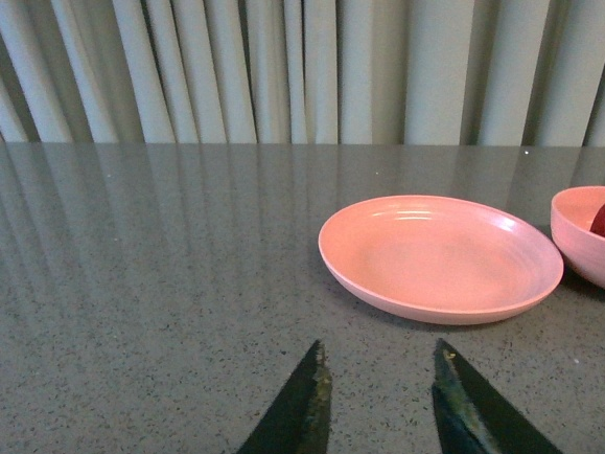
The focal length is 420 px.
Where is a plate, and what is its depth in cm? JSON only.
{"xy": [431, 258], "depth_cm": 36.8}
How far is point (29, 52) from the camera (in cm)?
63.0
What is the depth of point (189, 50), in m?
0.624
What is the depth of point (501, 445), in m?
0.066
